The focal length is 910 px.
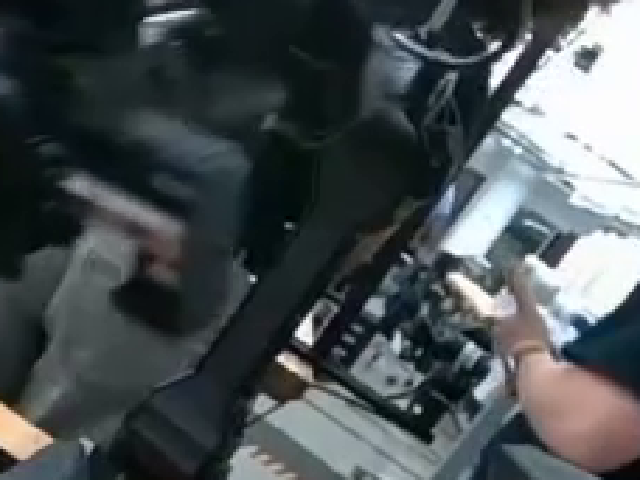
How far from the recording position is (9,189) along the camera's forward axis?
9.88 inches

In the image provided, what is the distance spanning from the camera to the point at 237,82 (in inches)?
13.22

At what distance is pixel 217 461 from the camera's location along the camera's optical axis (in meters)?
0.64

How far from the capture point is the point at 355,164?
62.6 cm

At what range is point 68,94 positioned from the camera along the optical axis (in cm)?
26.1

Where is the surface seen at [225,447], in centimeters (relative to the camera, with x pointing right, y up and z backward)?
(-6.8, -15.0, -64.3)

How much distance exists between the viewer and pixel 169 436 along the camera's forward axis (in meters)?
0.64

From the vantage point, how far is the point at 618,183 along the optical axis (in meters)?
4.36

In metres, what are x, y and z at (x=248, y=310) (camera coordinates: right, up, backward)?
(-0.052, -0.051, -0.648)

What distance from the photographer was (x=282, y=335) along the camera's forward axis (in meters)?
0.65

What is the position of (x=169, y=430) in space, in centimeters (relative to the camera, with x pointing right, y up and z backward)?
(-10.9, -13.8, -64.0)

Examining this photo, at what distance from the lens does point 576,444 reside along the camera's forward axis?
34.54 inches
